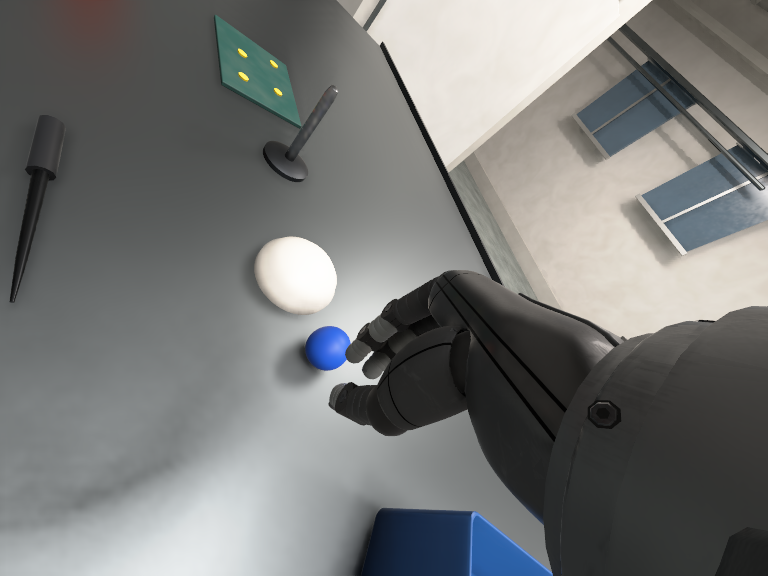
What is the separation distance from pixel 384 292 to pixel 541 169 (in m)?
6.713

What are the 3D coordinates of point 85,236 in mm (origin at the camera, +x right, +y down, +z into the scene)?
(-251, -43, 228)

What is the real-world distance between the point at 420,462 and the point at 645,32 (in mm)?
7912

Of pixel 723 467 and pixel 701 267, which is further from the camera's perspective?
pixel 701 267

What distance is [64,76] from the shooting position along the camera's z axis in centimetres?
27.5

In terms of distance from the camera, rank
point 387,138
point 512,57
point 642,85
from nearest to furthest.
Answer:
1. point 387,138
2. point 512,57
3. point 642,85

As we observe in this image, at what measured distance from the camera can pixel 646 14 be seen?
4782 millimetres

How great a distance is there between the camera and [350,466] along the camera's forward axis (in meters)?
0.296

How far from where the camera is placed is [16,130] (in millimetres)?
228

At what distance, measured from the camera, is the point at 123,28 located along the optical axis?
0.352 metres

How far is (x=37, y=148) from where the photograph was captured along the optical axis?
0.221m

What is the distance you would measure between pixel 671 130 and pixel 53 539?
7084 millimetres

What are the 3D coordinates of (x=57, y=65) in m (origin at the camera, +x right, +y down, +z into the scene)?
(-0.331, -0.226, 0.275)

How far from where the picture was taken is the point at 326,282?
0.345m

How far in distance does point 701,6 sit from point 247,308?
8.008 metres

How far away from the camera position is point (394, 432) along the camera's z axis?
0.093 meters

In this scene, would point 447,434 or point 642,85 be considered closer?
point 447,434

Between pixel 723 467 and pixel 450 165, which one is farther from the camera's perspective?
pixel 450 165

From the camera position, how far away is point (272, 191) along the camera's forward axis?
0.405 metres

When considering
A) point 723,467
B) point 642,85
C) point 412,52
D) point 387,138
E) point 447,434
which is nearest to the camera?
point 723,467

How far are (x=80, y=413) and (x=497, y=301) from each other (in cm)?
27.3

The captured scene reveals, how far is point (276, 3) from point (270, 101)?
0.512 meters

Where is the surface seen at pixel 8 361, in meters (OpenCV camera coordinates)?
(-0.240, 0.047, 0.173)
